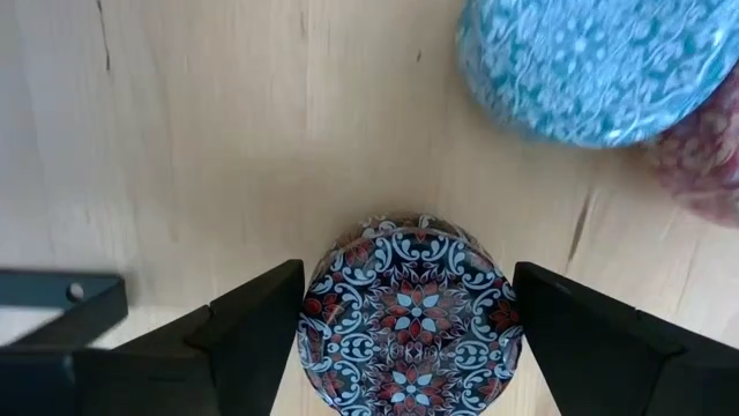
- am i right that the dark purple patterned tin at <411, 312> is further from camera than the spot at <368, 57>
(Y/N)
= N
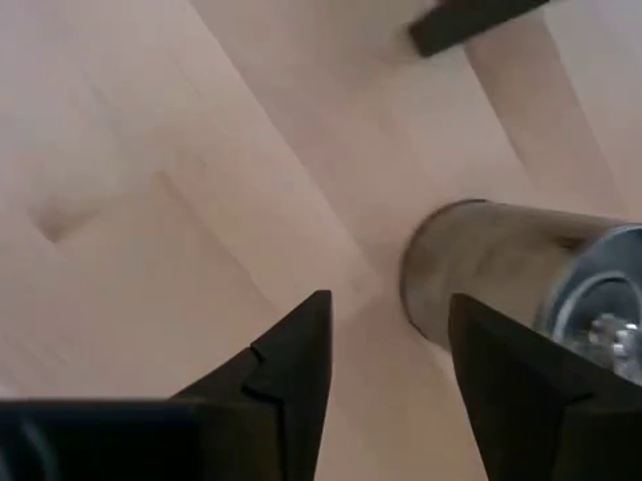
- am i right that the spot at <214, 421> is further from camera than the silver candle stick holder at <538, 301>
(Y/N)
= N
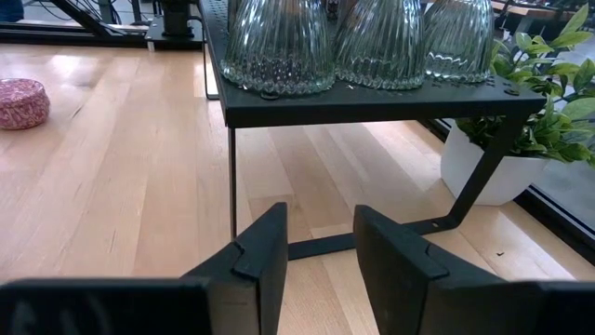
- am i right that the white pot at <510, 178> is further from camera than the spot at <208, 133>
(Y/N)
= N
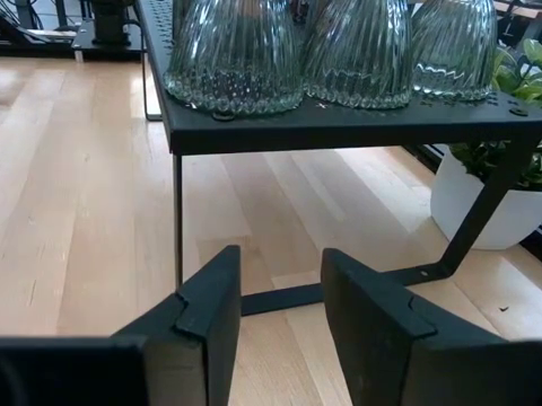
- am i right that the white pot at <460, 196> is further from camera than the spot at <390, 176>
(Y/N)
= N
